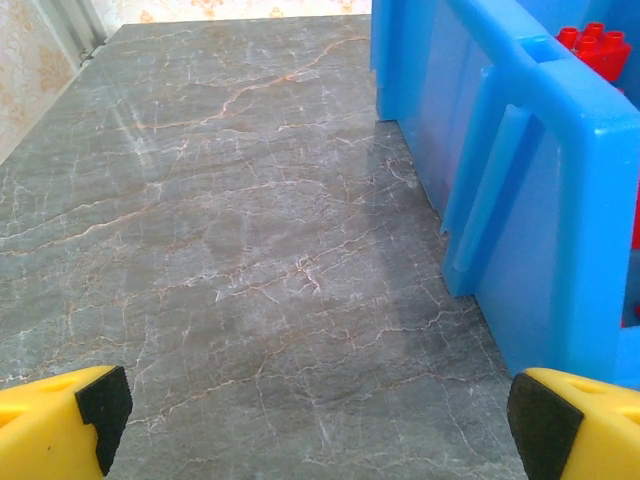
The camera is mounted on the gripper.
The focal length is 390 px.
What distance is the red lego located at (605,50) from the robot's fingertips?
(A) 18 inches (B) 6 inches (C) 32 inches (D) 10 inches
(D) 10 inches

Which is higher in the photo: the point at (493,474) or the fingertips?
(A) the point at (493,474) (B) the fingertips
(B) the fingertips

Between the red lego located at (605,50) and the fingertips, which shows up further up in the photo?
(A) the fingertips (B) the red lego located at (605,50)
(B) the red lego located at (605,50)

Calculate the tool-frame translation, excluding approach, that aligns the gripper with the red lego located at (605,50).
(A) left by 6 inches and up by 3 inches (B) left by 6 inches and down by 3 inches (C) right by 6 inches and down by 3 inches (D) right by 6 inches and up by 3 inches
(D) right by 6 inches and up by 3 inches

